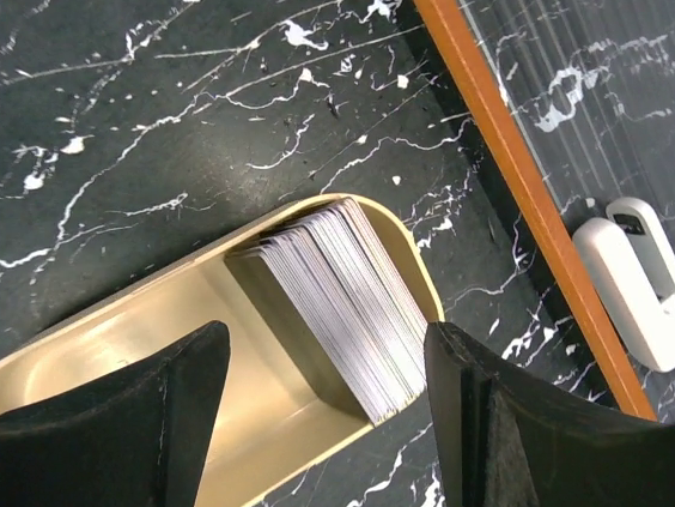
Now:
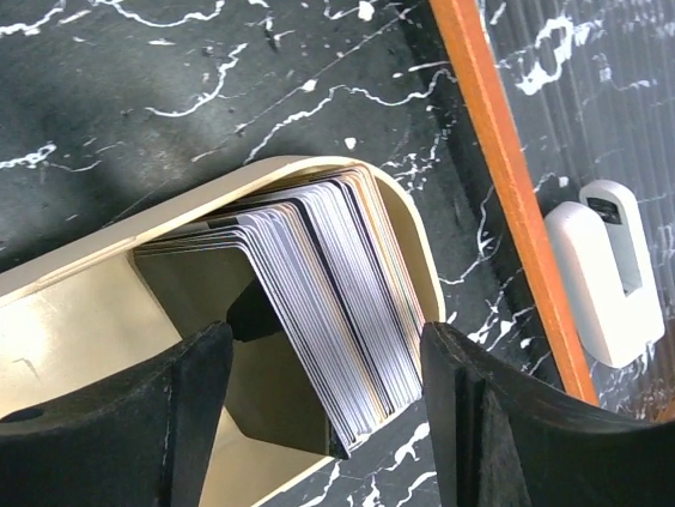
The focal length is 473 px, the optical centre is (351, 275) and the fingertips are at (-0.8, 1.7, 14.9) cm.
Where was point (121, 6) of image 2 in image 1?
[231, 98]
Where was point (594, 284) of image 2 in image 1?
[625, 292]
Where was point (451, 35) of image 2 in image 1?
[467, 92]
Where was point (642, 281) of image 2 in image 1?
out of view
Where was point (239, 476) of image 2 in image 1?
[314, 438]
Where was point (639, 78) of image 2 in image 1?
[653, 109]
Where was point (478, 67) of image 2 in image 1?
[491, 114]
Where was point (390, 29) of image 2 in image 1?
[423, 92]
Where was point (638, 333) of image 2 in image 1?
out of view
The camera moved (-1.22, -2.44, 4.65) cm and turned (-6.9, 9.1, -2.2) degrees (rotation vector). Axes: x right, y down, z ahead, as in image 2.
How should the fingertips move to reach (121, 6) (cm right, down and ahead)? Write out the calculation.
In image 1: (231, 98)
Lens distortion: small
With the camera's turn undone = (231, 98) rotated by (6.9, -9.1, 2.2) degrees = (146, 10)
Disparity in x = 146 - 121 = 25 px
Pixels from centre = 146 - 351 = -205 px
Depth = (focal length × move right - pixels from centre × move ahead) / disparity = (473 × (-1.22) - (-205) × 4.65) / 25 = (-577.06 - (-953.25)) / 25 = 376.19 / 25 = 15.0 cm
Right of the camera = (x - centre x) × depth / focal length = (121 - 351) × 15.0 / 473 = -7.3 cm
Down from the camera = (y - centre y) × depth / focal length = (6 - 275) × 15.0 / 473 = -8.5 cm
Offset = (right, down, depth) - fingertips = (-7.3, -8.5, 15.0) - (-0.8, 1.7, 14.9) = (-6.5, -10.2, 0.1) cm
If I closed now, would that point be between the fingertips? no
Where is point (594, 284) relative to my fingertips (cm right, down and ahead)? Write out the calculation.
In image 1: (625, 292)
Lens distortion: small
With the camera's turn undone = (625, 292) rotated by (6.9, -9.1, 2.2) degrees = (533, 244)
Disparity in x = 533 - 594 = -61 px
Pixels from centre = 533 - 351 = 182 px
Depth = (focal length × move right - pixels from centre × move ahead) / disparity = (473 × (-1.22) - 182 × 4.65) / (-61) = (-577.06 - 846.3) / (-61) = -1423.36 / (-61) = 23.3 cm
Right of the camera = (x - centre x) × depth / focal length = (594 - 351) × 23.3 / 473 = 12.0 cm
Down from the camera = (y - centre y) × depth / focal length = (284 - 275) × 23.3 / 473 = 0.4 cm
Offset = (right, down, depth) - fingertips = (12.0, 0.4, 23.3) - (-0.8, 1.7, 14.9) = (12.8, -1.3, 8.4) cm
If I closed now, would that point be between the fingertips? no
